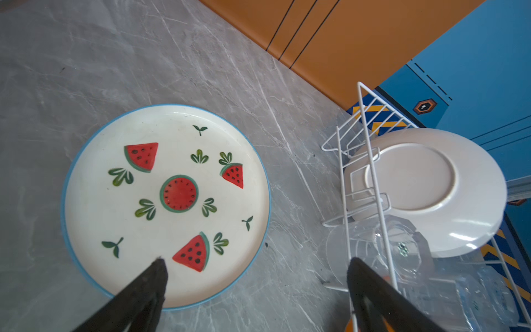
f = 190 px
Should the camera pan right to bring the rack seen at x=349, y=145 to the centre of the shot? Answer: Yes
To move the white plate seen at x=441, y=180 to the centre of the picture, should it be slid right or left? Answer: Left
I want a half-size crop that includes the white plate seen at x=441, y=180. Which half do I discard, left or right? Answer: Left
